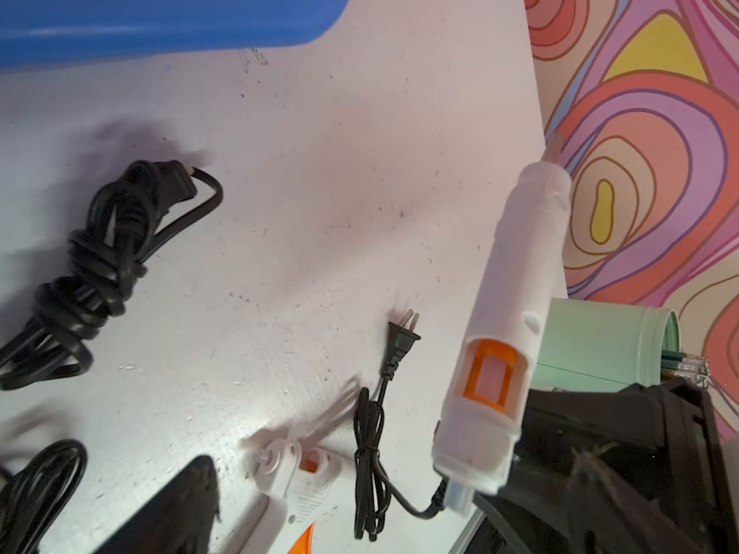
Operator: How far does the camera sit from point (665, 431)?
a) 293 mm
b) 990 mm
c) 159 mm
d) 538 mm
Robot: c) 159 mm
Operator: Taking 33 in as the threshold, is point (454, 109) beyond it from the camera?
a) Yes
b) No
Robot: b) No
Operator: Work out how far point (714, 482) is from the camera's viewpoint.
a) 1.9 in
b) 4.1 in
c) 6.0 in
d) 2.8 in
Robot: c) 6.0 in
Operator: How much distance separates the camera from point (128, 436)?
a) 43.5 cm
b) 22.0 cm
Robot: b) 22.0 cm
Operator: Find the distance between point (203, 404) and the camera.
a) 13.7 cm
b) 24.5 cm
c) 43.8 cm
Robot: b) 24.5 cm
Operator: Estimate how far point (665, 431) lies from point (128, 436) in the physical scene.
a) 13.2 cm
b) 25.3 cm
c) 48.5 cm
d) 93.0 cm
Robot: b) 25.3 cm
